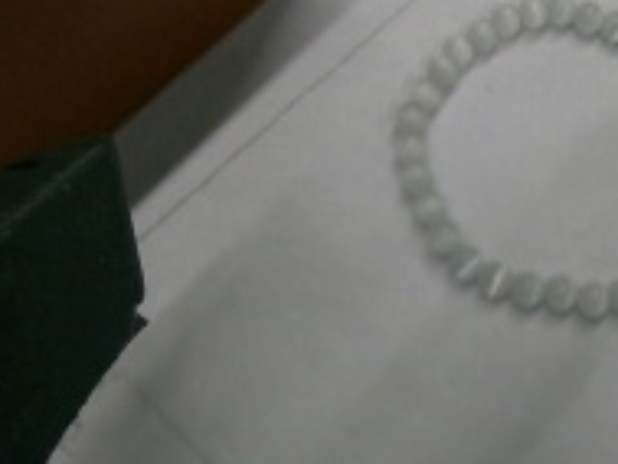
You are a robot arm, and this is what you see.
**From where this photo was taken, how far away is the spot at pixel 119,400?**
11.9 cm

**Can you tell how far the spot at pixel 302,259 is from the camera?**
12.3 cm

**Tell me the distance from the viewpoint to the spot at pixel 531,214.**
12.3 cm

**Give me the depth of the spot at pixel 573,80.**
13.0 cm

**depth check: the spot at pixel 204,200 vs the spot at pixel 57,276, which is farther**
the spot at pixel 204,200

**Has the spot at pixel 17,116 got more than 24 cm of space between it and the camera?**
no

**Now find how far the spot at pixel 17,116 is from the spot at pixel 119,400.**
4.5 cm

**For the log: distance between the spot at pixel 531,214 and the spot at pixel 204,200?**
5.7 cm

